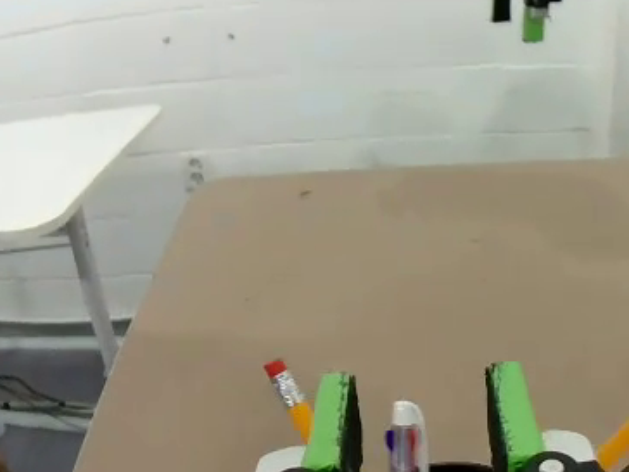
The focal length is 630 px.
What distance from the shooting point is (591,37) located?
158.2 centimetres

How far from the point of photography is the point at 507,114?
5.606 ft

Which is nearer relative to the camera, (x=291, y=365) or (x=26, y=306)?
(x=291, y=365)

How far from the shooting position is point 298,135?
68.34 inches

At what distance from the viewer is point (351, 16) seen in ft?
5.205

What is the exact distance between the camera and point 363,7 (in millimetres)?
1578

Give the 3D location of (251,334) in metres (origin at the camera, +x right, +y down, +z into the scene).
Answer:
(-0.050, 0.076, 0.483)

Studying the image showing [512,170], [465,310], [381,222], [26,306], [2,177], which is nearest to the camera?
[465,310]

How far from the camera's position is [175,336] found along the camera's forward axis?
1.594 feet

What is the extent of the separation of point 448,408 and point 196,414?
16.7cm

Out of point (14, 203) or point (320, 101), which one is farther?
point (320, 101)

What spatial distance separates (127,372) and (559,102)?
157.3cm

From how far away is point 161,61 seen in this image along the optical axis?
164.2cm

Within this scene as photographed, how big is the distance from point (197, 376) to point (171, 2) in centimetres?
137.1

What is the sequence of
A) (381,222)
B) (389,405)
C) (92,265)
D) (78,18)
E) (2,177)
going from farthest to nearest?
(78,18)
(92,265)
(2,177)
(381,222)
(389,405)

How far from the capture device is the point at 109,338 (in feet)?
3.699

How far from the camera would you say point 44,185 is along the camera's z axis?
2.749 ft

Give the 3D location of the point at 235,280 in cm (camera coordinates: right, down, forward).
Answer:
(-7.1, 4.0, 56.0)

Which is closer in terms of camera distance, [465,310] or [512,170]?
[465,310]

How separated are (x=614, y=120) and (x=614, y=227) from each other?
1.249 m

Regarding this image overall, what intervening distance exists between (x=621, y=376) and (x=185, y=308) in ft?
1.142

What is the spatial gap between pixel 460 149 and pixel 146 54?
92.7 cm

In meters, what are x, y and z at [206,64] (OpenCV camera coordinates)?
(-0.300, -0.460, 1.646)
